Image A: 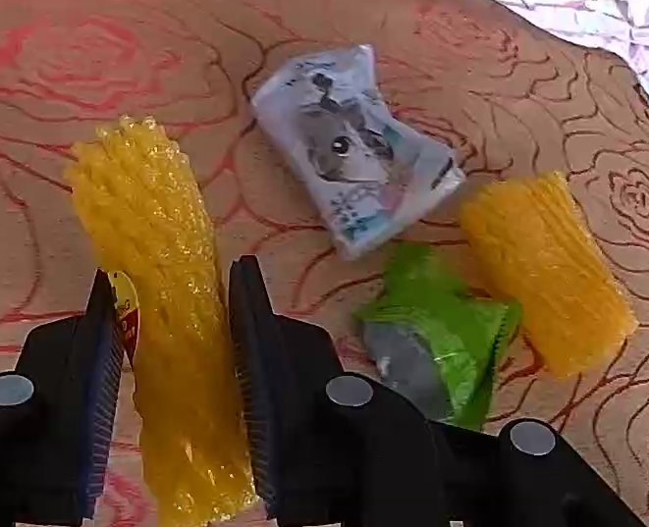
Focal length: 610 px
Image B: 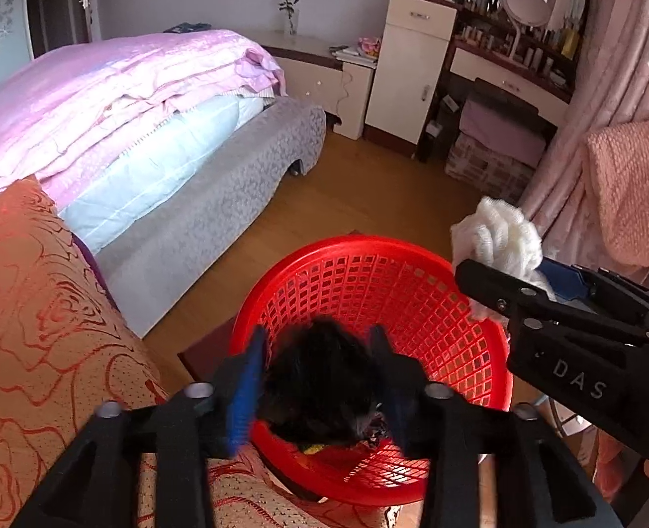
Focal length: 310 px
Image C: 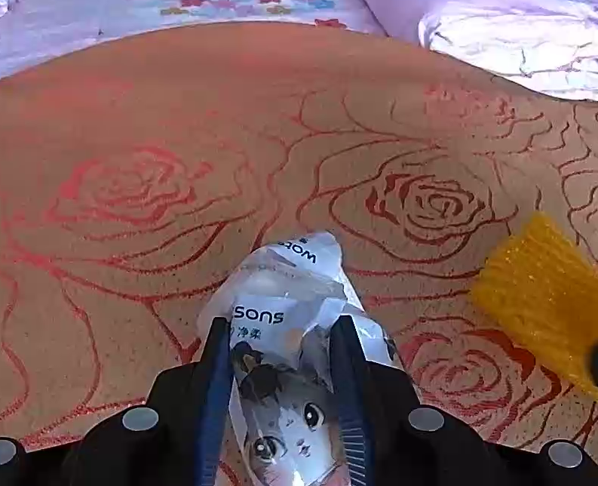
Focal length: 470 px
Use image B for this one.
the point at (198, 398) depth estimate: 7 cm
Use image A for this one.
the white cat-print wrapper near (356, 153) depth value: 20 cm
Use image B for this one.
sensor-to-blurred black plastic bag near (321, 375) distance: 10 cm
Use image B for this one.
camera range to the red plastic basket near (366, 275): 28 cm
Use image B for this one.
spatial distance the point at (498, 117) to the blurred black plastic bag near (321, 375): 144 cm
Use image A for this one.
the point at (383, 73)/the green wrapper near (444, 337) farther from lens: The point at (383, 73)
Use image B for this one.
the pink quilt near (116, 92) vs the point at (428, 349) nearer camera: The point at (428, 349)
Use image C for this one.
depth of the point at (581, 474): 6 cm
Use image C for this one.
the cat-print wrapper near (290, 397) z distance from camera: 11 cm
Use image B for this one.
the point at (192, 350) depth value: 35 cm
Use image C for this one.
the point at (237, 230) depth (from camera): 20 cm
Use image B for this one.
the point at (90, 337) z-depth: 13 cm
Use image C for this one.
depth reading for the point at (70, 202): 20 cm
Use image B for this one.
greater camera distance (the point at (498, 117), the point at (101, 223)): The point at (498, 117)
